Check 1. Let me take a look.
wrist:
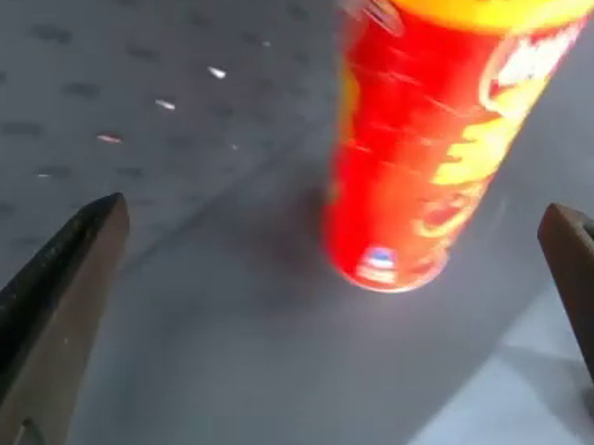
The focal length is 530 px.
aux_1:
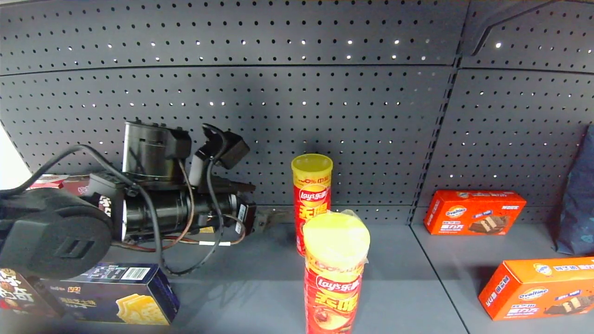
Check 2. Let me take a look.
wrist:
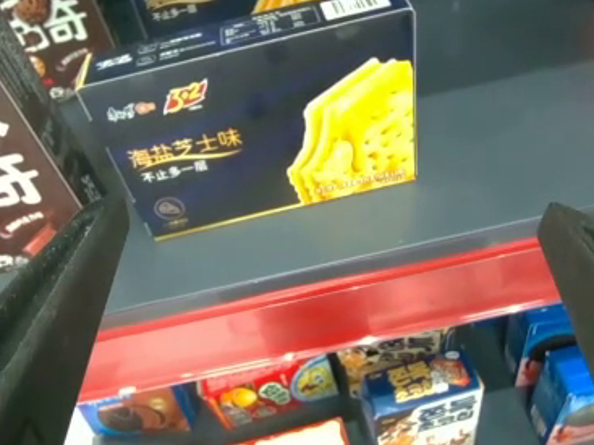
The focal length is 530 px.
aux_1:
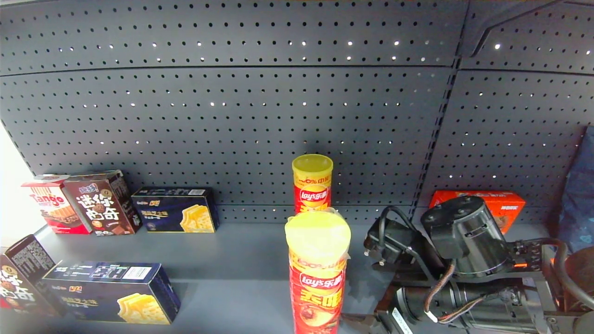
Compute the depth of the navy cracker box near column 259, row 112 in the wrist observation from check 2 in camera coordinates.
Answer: The range from the camera to the navy cracker box near column 259, row 112 in the wrist observation from check 2 is 27.0 centimetres.
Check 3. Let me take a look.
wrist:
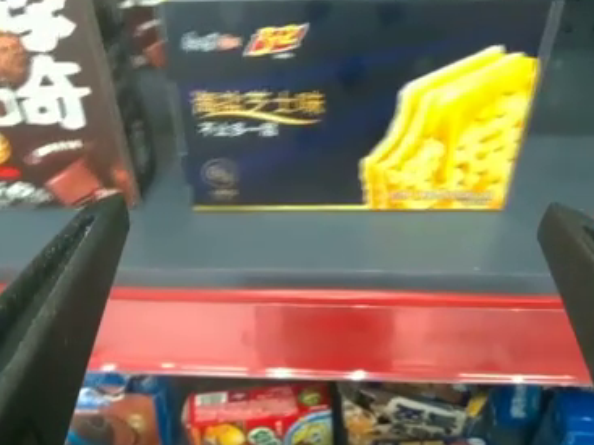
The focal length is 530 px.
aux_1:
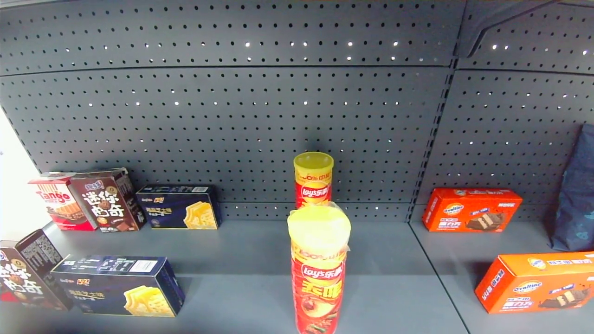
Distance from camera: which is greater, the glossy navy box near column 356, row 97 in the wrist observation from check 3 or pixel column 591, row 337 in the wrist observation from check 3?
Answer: From the camera's viewpoint, the farther of the glossy navy box near column 356, row 97 in the wrist observation from check 3 and pixel column 591, row 337 in the wrist observation from check 3 is the glossy navy box near column 356, row 97 in the wrist observation from check 3.
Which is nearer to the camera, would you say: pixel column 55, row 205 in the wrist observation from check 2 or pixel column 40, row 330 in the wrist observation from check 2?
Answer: Between pixel column 55, row 205 in the wrist observation from check 2 and pixel column 40, row 330 in the wrist observation from check 2, the one more in the foreground is pixel column 40, row 330 in the wrist observation from check 2.
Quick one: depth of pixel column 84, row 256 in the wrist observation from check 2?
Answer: The camera sees pixel column 84, row 256 in the wrist observation from check 2 at a depth of 10.2 centimetres.
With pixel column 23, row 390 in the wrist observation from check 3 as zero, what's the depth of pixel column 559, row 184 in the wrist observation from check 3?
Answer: Depth-wise, pixel column 559, row 184 in the wrist observation from check 3 exceeds pixel column 23, row 390 in the wrist observation from check 3 by 21.6 centimetres.
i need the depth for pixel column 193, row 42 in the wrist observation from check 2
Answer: Measured from the camera, pixel column 193, row 42 in the wrist observation from check 2 is 26.1 centimetres away.
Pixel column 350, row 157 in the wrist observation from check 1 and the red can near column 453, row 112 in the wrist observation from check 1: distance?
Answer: The estimated distance from the red can near column 453, row 112 in the wrist observation from check 1 to pixel column 350, row 157 in the wrist observation from check 1 is 4.9 centimetres.
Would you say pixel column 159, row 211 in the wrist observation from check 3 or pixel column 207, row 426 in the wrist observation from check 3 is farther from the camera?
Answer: Checking pixel column 159, row 211 in the wrist observation from check 3 against pixel column 207, row 426 in the wrist observation from check 3, the farther from the camera turns out to be pixel column 207, row 426 in the wrist observation from check 3.
